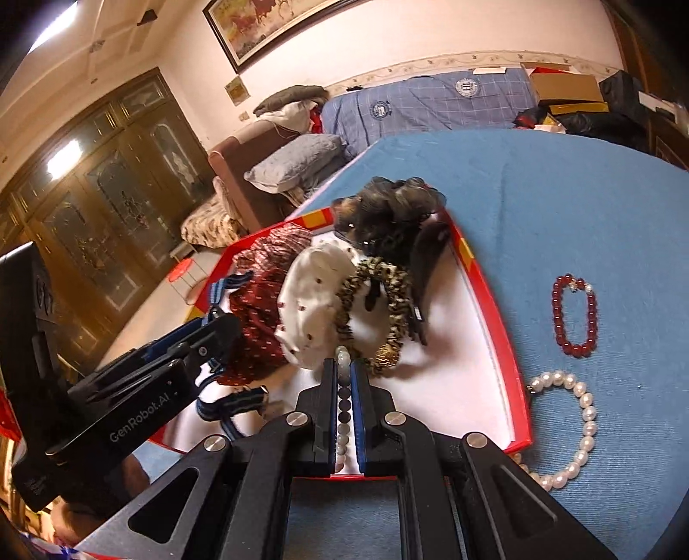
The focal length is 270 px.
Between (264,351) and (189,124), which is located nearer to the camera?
(264,351)

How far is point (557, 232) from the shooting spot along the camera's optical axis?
0.178 meters

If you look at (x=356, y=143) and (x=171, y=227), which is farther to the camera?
(x=171, y=227)

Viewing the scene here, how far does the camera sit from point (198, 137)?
107.76 inches

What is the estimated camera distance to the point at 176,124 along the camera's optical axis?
2419mm

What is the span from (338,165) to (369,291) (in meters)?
1.689

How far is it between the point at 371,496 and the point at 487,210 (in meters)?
0.269

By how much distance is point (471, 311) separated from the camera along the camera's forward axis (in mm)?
158

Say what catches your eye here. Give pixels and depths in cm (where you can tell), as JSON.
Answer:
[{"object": "white pearl necklace", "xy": [577, 430]}, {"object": "red bead bracelet", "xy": [575, 314]}, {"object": "blue bed cover", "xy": [538, 202], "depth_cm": 21.3}]

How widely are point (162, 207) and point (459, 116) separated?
331.1 centimetres

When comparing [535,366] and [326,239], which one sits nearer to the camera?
[535,366]

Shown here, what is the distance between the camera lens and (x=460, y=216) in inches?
9.58

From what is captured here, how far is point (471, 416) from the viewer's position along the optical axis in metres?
0.116

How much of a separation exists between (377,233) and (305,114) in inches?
76.52

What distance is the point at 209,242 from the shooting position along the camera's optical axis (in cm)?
233.7

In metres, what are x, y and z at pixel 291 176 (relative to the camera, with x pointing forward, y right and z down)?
(1.358, -0.272, -0.679)

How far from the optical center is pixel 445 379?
137mm

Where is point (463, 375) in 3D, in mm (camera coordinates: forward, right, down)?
(134, 71, 44)
